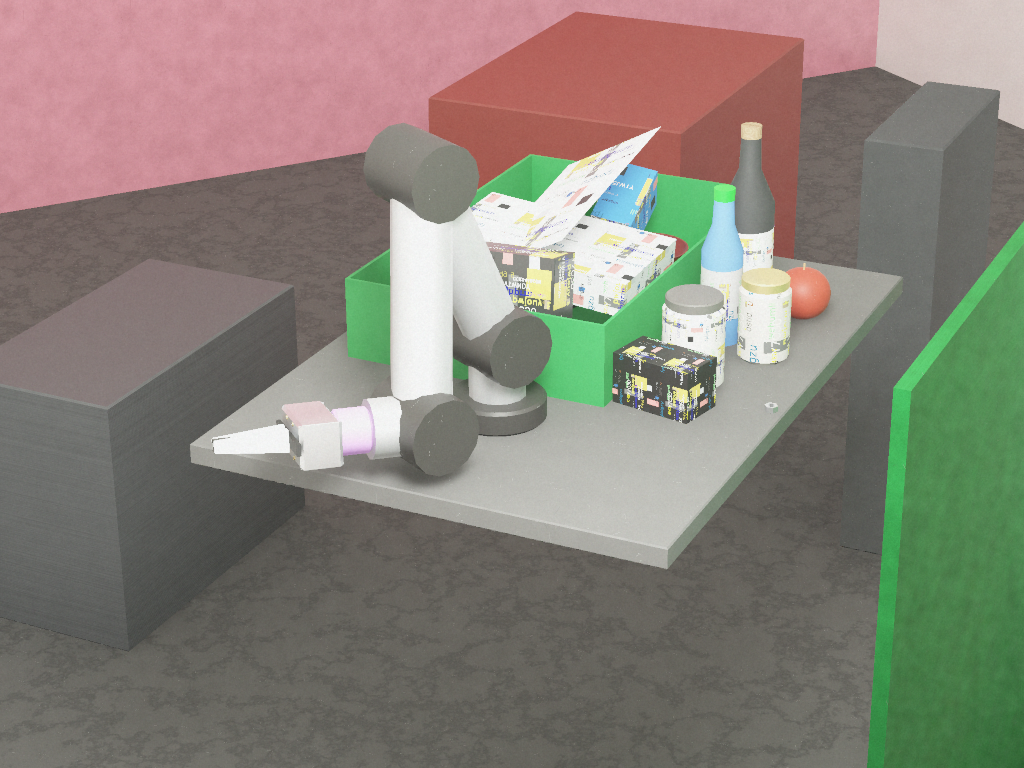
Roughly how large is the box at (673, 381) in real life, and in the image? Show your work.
Real span ≈ 14.4 cm
Opposite edges: (613, 364), (715, 394)
Apparent span = √((715 − 613)² + (394 − 364)²) = 106 px
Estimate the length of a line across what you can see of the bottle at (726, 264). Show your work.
Real span ≈ 5.8 cm
Opposite edges: (701, 264), (742, 265)
Apparent span = √((742 − 701)² + (265 − 264)²) = 41 px
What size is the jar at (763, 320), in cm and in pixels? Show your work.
Real span ≈ 13.6 cm
Opposite edges: (762, 365), (766, 268)
Apparent span = √((766 − 762)² + (365 − 268)²) = 97 px
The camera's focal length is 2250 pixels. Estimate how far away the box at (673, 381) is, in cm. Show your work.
Distance from the camera = focal length × real span / apparent span = 2250 × 14.4 / 106 = 305.7 cm
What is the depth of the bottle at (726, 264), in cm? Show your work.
Distance from the camera = focal length × real span / apparent span = 2250 × 5.8 / 41 = 318.3 cm
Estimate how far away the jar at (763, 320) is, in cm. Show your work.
Distance from the camera = focal length × real span / apparent span = 2250 × 13.6 / 97 = 315.5 cm
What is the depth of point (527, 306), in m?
3.15
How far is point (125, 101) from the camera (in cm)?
644.1
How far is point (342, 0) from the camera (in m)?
6.64
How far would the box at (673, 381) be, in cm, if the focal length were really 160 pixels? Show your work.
Distance from the camera = focal length × real span / apparent span = 160 × 14.4 / 106 = 21.7 cm
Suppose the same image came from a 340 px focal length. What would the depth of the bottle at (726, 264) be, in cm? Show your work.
Distance from the camera = focal length × real span / apparent span = 340 × 5.8 / 41 = 48.1 cm
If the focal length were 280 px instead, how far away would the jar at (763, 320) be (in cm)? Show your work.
Distance from the camera = focal length × real span / apparent span = 280 × 13.6 / 97 = 39.3 cm
